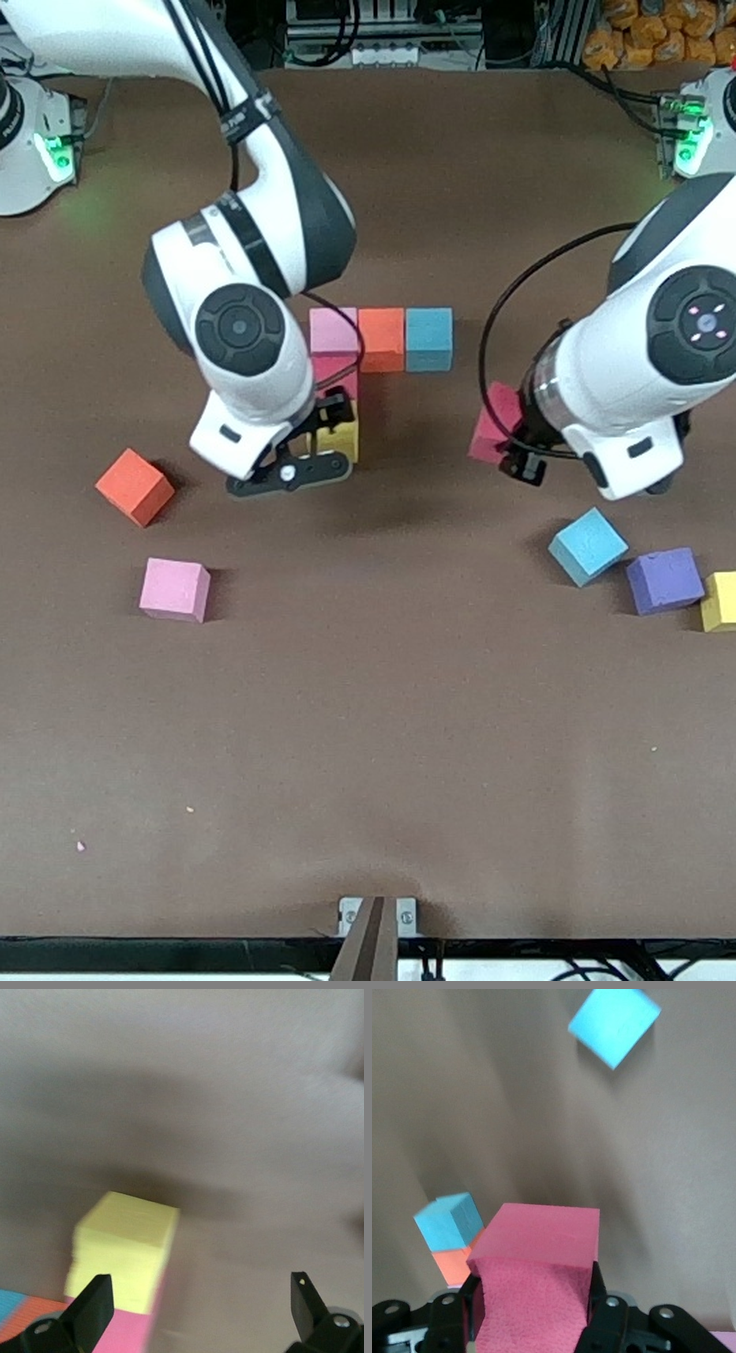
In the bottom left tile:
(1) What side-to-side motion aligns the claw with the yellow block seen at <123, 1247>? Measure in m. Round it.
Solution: From here, 0.05 meters left.
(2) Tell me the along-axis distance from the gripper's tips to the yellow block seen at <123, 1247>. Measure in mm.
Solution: Looks like 36 millimeters.
